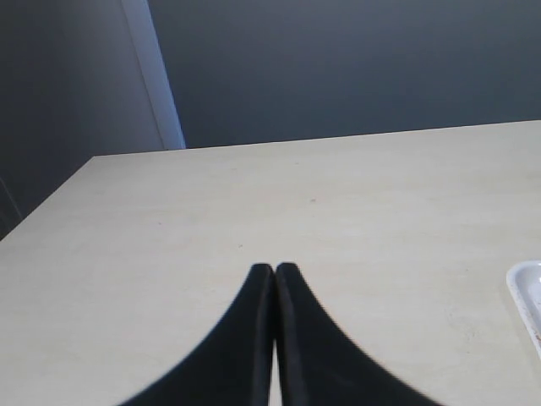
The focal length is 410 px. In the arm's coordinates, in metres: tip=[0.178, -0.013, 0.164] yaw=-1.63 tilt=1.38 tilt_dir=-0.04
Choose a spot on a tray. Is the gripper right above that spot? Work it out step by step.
Tray: pixel (529, 296)
Where the gripper would land: below the image
Error right in the image ≈ 0.199 m
Error up in the image ≈ 0.168 m
Image right, in the arm's axes = (cos(yaw), sin(yaw)) = (cos(-1.63), sin(-1.63)) = (-0.059, -0.998)
Image up, in the arm's axes = (-sin(yaw), cos(yaw)) = (0.998, -0.059)
Move = error right × image right + error up × image up = 0.199 × (-0.059, -0.998) + 0.168 × (0.998, -0.059) = (0.156, -0.209) m
New position = tip + move = (0.178, -0.013) + (0.156, -0.209) = (0.334, -0.222) m
Distance to move = √(0.156² + (-0.209)²) = 0.261 m
Lined up (within 0.02 m)? 0.261 ≥ 0.02, so no
